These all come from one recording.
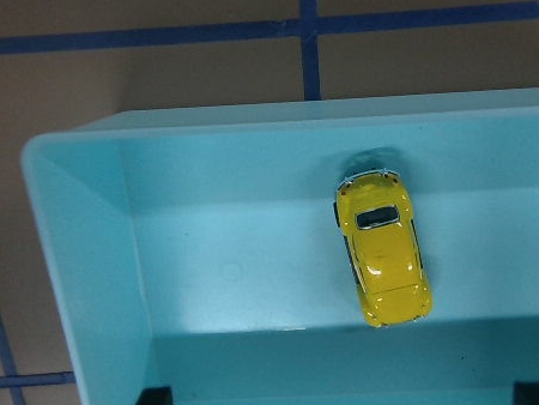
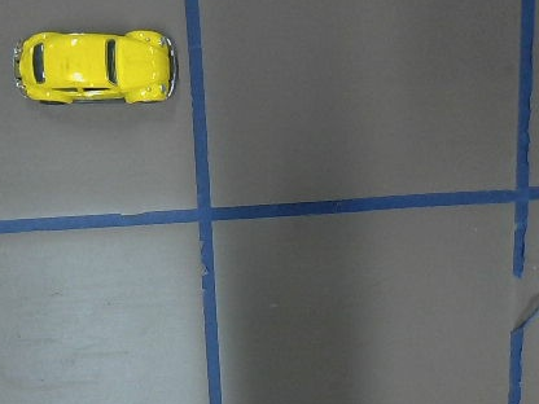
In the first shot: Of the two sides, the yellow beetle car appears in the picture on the right.
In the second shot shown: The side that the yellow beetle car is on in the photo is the left.
